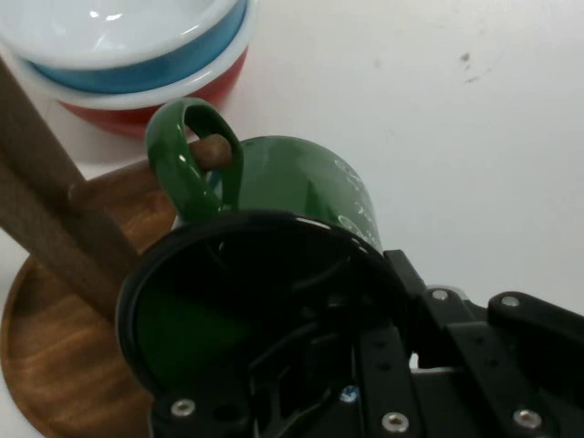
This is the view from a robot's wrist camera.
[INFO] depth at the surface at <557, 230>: 33 cm
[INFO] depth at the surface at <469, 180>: 35 cm
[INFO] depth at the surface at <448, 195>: 35 cm
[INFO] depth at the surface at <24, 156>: 17 cm
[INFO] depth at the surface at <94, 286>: 25 cm
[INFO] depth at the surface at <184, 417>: 11 cm
